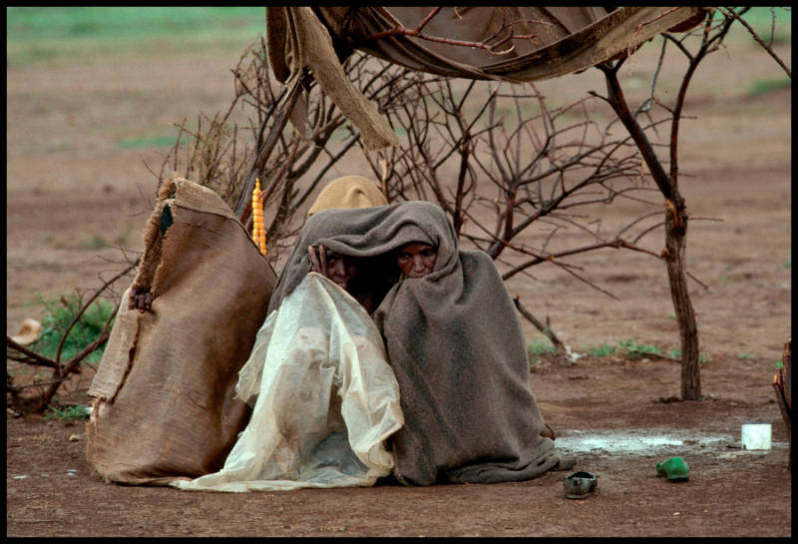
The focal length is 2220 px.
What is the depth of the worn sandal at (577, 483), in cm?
865.6
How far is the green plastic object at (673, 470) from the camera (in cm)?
926.6
